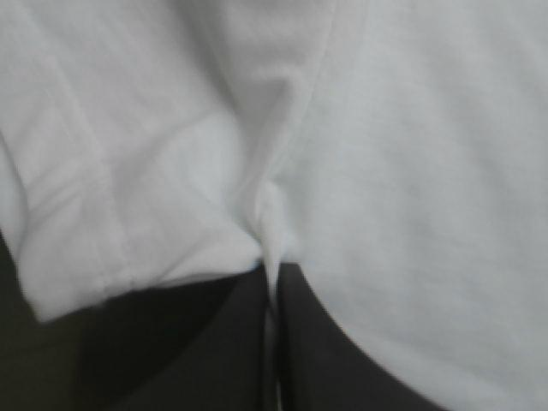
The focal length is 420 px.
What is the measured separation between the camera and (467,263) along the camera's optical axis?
0.126 metres

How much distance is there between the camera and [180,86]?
0.434 feet

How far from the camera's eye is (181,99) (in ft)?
0.433

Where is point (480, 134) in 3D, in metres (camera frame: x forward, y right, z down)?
(0.129, 0.064, -0.015)

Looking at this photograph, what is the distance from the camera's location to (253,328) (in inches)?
3.33

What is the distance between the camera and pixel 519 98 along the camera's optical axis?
0.130m

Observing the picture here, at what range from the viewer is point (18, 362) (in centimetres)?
11.6

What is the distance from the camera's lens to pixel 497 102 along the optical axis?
0.130m

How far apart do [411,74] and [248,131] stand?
5.4 centimetres

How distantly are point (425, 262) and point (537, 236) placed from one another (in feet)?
0.112

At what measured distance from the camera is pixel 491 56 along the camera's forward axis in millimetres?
131

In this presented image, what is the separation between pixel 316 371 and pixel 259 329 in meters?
0.020

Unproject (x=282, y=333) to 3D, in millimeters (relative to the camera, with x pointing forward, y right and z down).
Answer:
(95, 3, 33)

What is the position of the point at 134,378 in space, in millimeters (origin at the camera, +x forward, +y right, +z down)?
(117, -37, 53)

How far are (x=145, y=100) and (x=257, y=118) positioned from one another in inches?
1.39

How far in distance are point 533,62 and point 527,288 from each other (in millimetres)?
68

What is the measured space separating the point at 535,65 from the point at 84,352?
15.6 centimetres

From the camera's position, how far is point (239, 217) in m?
0.124
